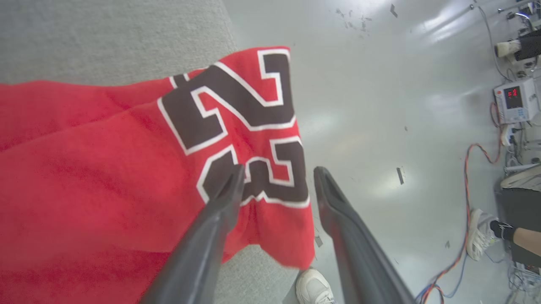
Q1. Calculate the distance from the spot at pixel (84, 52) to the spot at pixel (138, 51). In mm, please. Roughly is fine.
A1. ~31 mm.

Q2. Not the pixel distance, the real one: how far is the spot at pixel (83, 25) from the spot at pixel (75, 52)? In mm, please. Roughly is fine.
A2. ~19 mm.

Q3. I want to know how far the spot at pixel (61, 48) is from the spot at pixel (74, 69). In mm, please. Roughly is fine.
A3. ~15 mm.

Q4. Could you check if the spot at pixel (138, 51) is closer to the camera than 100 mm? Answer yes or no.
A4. No.

